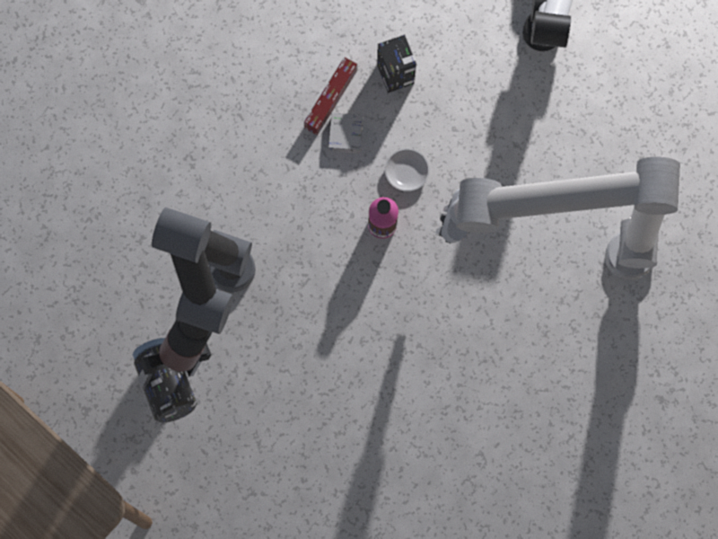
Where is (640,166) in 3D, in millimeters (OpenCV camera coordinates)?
(523, -191, 2882)

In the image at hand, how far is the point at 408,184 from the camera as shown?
11.267ft

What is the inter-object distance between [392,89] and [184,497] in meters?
1.010

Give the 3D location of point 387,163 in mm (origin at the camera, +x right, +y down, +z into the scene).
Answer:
(63, -235, 3427)

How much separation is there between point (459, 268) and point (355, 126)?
1.283 feet

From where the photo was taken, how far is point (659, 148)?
3.462 m

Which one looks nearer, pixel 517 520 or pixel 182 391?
pixel 182 391

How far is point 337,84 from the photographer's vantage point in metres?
3.445

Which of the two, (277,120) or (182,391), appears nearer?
(182,391)

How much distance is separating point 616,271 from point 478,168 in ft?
1.249

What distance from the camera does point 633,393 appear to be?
3331 millimetres

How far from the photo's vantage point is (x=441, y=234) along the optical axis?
3.207 metres

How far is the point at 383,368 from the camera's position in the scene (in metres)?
3.341

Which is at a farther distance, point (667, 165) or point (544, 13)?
point (544, 13)

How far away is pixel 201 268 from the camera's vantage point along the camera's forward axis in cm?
270.5

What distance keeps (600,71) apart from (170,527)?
4.563 ft

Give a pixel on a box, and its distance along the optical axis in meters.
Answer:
[396, 63], 3.372 meters

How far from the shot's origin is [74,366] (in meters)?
3.339
